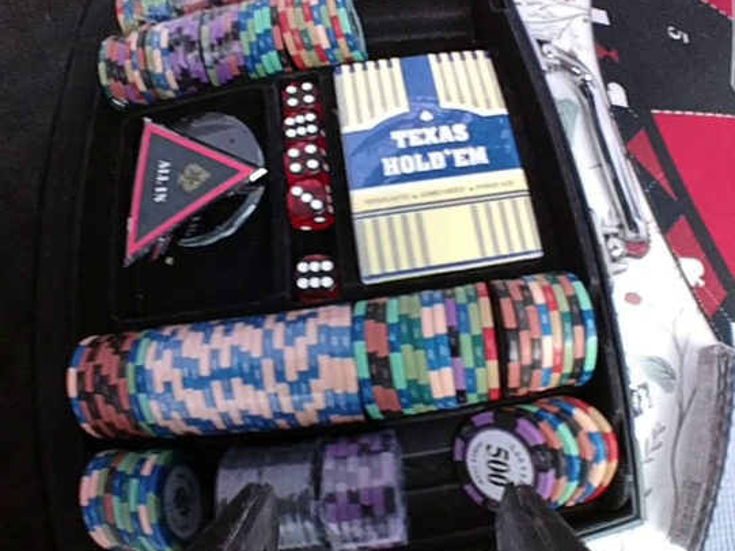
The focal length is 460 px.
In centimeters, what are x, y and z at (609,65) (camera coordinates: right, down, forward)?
(12.6, -11.0, 20.3)

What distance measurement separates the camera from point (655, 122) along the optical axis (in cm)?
19.3

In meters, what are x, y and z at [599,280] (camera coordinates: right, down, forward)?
(0.080, 0.002, 0.146)

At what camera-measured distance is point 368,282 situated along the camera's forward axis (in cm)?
16.0

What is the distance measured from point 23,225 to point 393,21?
0.193 metres

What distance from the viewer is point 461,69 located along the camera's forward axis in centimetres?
17.2

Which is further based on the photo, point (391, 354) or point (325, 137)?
point (325, 137)

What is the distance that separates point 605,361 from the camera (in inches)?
5.27

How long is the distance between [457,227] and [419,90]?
0.191 ft

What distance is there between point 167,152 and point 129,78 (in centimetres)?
4.2

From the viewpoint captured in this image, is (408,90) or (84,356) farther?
(408,90)

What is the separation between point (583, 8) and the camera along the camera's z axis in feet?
0.707

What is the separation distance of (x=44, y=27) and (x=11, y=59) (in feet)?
0.094

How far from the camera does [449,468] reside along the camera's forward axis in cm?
16.0

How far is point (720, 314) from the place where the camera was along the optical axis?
0.169 m

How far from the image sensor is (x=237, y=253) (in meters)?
0.185

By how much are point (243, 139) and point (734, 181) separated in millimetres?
242

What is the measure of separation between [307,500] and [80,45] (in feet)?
0.745

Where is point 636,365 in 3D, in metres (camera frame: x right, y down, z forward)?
(0.112, 0.038, 0.169)

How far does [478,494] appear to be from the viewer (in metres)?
0.149

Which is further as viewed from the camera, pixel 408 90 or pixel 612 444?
pixel 408 90
